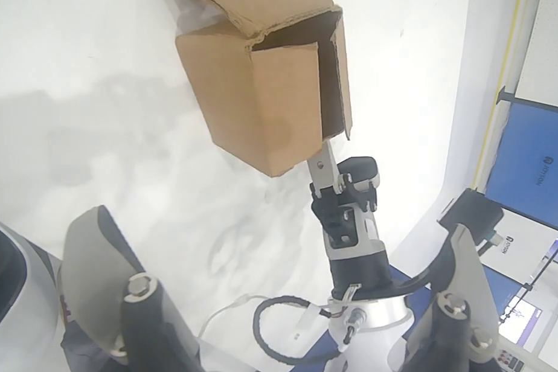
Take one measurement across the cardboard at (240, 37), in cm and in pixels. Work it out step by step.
Physical span ≈ 10.7 cm
Opposite edges: (180, 57), (338, 6)
Span in pixels = sqrt((338 - 180)^2 + (57 - 6)^2) = 166 px
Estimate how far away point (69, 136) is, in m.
0.172
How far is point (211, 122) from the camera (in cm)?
22.1
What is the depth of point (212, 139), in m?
0.239
